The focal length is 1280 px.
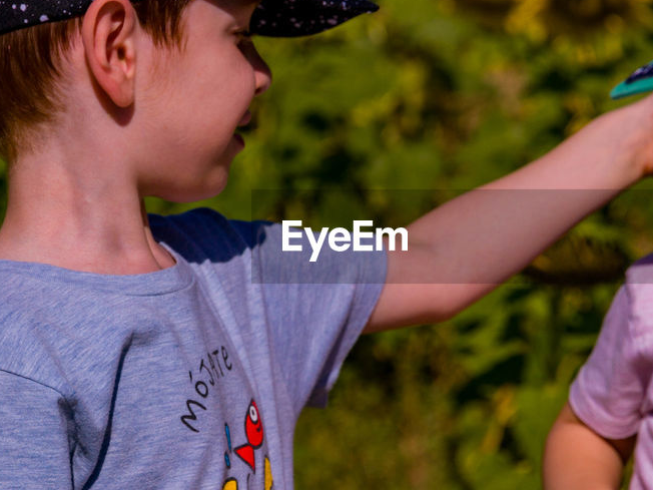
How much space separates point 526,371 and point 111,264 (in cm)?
126

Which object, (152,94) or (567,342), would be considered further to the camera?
(567,342)

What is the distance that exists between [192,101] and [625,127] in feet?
1.57

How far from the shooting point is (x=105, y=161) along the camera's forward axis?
3.30ft

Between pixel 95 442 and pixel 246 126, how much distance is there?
1.01ft

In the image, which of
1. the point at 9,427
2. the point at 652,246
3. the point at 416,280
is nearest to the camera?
the point at 9,427

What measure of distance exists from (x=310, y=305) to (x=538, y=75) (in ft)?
4.58

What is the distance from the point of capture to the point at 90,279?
0.97 metres

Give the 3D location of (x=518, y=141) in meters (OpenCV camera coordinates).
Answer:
(0.35, -0.19, 2.35)

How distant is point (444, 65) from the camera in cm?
318

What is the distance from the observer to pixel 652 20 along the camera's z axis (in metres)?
2.65

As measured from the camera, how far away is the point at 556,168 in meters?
1.25

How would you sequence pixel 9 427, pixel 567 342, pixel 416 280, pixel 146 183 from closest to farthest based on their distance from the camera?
pixel 9 427
pixel 146 183
pixel 416 280
pixel 567 342

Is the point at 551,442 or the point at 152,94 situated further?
the point at 551,442

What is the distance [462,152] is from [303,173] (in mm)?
596

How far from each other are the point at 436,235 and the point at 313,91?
161 cm

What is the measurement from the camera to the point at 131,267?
103 cm

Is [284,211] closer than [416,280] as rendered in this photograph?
No

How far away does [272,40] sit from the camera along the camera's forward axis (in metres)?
3.01

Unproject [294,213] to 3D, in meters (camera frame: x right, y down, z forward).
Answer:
(-0.07, -0.07, 3.05)

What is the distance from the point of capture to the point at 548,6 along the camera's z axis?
8.48 ft

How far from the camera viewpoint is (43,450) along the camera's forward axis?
88 cm

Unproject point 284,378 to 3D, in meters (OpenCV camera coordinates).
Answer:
(-0.04, 0.12, 1.16)
